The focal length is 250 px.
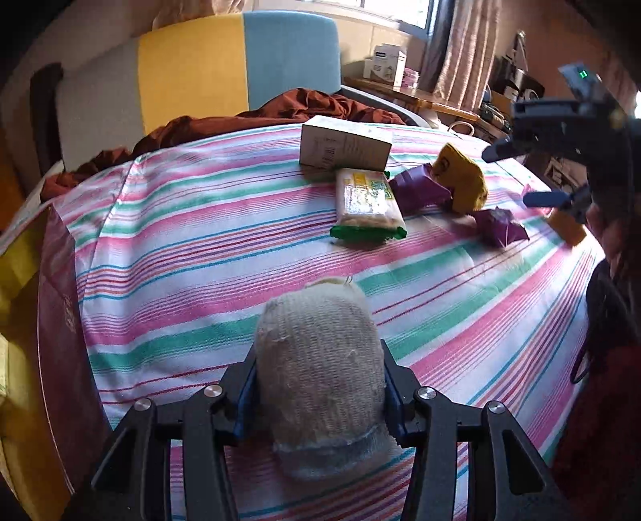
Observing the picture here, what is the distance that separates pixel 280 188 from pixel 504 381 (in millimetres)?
244

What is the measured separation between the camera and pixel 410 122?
568mm

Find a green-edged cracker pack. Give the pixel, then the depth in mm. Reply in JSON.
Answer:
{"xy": [369, 206], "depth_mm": 184}

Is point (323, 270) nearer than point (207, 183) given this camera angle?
Yes

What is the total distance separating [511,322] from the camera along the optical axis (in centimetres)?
14.6

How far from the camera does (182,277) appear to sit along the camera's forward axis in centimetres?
14.6

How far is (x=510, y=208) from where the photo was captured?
271mm

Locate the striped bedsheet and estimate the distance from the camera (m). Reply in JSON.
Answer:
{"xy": [192, 257], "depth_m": 0.159}

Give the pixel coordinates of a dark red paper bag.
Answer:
(60, 321)

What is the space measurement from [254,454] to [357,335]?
0.242 feet

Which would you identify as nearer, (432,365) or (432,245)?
(432,365)

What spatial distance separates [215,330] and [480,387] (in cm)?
15.9

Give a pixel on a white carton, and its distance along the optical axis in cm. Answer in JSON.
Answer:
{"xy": [345, 146], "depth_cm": 23.2}

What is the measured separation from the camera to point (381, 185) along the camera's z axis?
209 millimetres

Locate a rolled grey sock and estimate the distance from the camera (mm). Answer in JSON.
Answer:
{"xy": [319, 369], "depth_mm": 81}

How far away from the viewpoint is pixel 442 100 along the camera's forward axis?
0.940 meters

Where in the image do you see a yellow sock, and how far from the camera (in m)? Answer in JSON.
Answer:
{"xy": [463, 180], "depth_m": 0.206}

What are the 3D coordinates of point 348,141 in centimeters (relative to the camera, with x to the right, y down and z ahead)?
(3.1, -14.5, 22.7)

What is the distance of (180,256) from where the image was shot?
158 millimetres

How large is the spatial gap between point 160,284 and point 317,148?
207 millimetres

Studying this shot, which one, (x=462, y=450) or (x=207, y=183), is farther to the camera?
(x=207, y=183)

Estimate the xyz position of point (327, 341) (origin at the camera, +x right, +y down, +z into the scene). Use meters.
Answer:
(0.003, 0.022, 0.087)

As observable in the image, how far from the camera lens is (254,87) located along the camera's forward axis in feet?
2.098
